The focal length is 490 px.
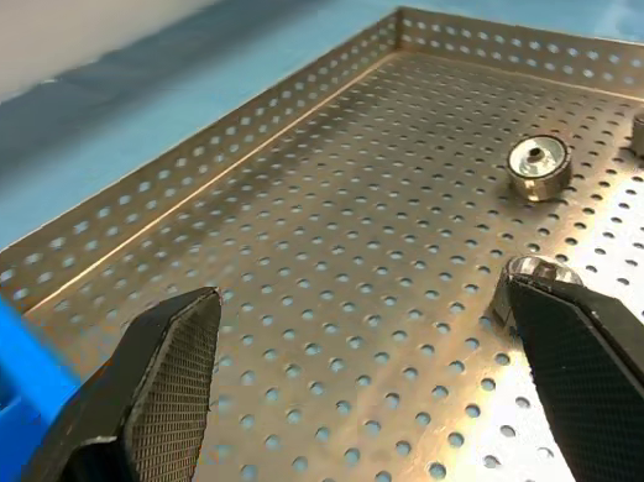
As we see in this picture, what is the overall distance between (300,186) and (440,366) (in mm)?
161

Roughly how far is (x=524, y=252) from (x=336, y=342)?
0.120m

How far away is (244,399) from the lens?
0.231 meters

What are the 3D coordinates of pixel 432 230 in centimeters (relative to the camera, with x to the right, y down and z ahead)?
(6.7, -0.6, 29.7)

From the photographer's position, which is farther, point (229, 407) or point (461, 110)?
point (461, 110)

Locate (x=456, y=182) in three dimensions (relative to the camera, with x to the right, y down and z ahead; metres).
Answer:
(0.091, -0.040, 0.330)

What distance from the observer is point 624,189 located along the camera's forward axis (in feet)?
1.000

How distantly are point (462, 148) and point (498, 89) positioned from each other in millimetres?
97

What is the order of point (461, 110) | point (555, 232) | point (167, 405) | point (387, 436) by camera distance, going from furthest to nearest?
point (461, 110) > point (555, 232) > point (387, 436) > point (167, 405)

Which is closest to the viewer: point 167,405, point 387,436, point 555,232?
point 167,405

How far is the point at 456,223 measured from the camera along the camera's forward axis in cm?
30.0

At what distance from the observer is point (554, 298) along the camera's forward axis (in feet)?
0.288

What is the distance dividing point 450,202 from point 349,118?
5.09 inches

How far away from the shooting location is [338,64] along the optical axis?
0.419 meters

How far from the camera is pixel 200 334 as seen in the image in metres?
0.093

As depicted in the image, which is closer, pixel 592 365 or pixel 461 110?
pixel 592 365

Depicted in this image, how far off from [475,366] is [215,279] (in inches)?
5.88

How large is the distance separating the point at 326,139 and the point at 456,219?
0.420ft

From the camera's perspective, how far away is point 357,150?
1.197ft

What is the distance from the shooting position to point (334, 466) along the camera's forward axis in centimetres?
20.5

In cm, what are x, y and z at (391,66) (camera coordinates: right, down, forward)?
(6.6, -16.6, 45.9)

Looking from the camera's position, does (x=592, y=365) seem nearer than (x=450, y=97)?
Yes

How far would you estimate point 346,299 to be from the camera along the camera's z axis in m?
0.267
